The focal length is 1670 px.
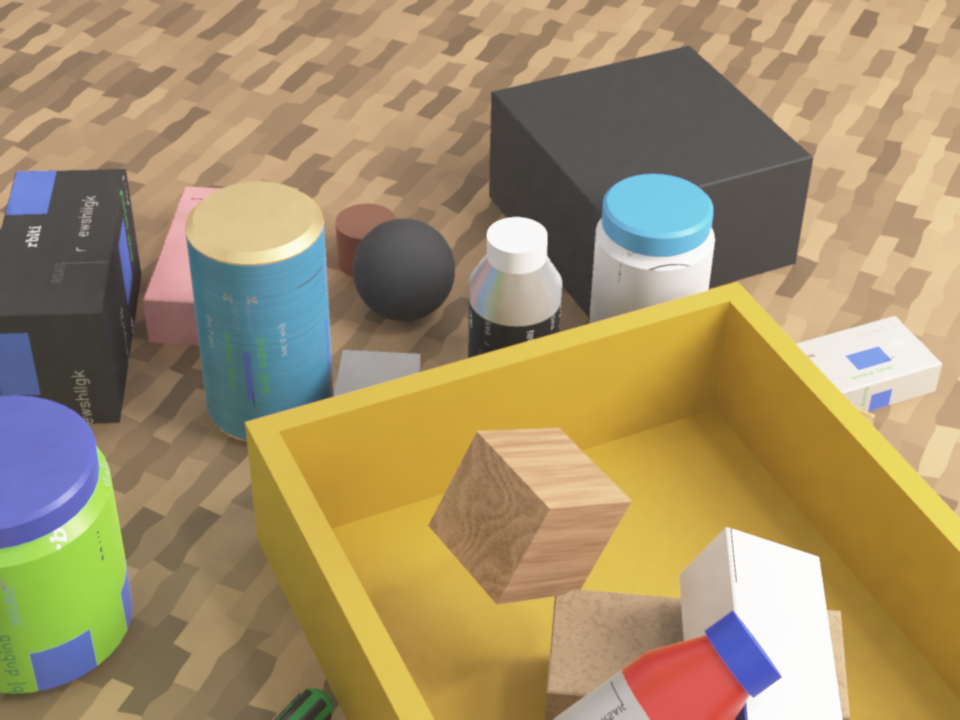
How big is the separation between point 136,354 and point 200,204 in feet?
0.45

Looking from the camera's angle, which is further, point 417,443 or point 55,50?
point 55,50

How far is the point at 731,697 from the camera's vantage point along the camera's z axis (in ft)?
1.97

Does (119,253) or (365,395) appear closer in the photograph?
(365,395)

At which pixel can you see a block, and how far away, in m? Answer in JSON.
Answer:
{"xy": [528, 514], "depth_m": 0.673}

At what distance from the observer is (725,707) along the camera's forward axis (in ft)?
1.97

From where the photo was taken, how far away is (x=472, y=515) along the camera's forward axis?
0.70 m

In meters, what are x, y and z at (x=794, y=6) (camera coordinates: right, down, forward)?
(0.229, -0.258, 1.220)

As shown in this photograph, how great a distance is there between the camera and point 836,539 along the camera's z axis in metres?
0.80

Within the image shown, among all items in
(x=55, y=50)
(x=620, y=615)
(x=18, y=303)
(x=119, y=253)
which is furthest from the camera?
(x=55, y=50)

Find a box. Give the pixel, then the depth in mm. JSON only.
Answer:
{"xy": [875, 363], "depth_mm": 880}

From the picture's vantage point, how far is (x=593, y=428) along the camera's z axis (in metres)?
0.84

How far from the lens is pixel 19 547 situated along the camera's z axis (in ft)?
2.22

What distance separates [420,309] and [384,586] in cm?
18.6

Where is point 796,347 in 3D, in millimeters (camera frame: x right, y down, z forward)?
(152, -6, 804)

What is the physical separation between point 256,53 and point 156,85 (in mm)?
76

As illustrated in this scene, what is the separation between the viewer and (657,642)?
69.5cm

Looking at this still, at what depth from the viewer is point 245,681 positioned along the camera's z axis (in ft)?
2.43

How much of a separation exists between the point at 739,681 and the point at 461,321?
1.235 ft
